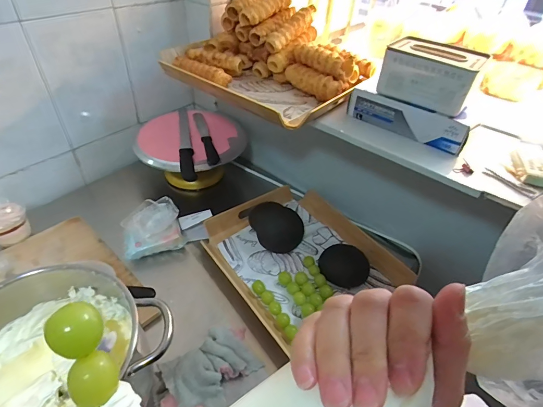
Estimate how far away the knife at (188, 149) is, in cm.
87.5
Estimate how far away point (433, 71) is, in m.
0.579
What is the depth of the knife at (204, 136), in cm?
90.7
